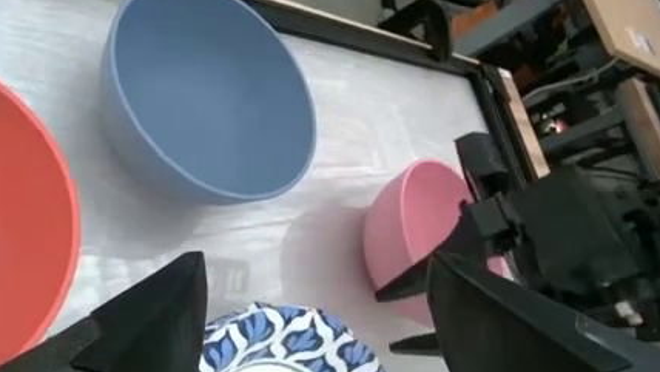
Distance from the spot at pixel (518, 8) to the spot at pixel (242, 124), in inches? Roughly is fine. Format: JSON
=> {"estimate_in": 104}
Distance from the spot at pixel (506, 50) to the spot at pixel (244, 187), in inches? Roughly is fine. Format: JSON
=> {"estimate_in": 123}
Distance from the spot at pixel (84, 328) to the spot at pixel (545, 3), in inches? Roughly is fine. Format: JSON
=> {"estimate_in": 114}
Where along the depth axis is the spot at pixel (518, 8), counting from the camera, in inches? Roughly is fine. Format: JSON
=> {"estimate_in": 105}
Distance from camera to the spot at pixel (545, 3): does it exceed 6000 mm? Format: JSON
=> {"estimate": false}
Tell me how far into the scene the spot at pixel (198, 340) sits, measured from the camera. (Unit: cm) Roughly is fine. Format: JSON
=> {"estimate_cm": 9}
